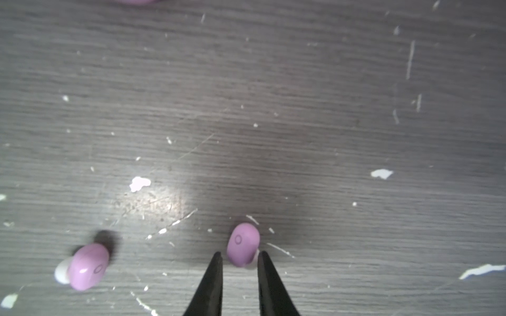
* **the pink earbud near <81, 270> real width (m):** 0.018
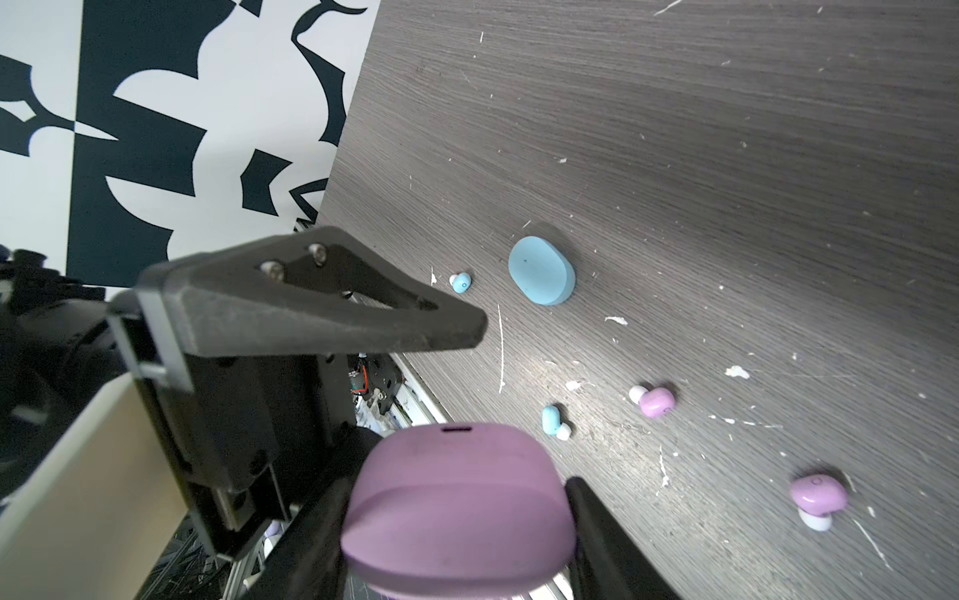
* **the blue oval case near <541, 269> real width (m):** 0.043
